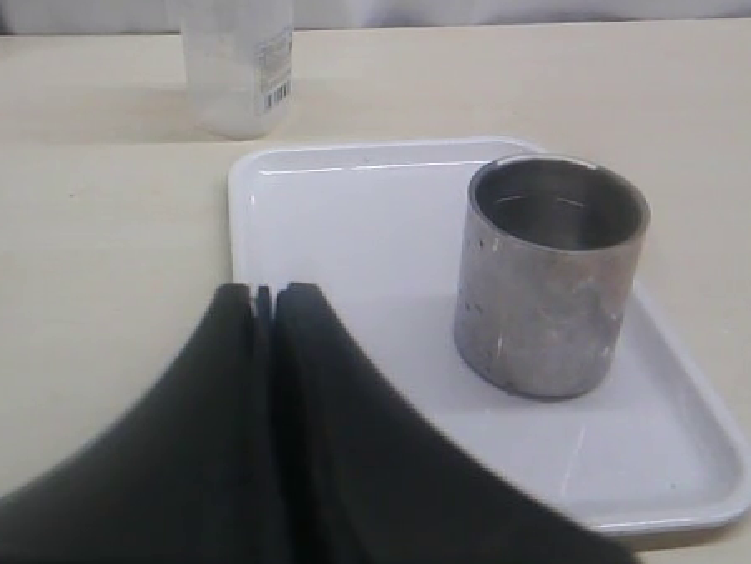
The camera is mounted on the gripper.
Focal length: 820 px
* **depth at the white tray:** 32cm
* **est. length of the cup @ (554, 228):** 10cm
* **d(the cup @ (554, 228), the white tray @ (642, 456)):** 10cm
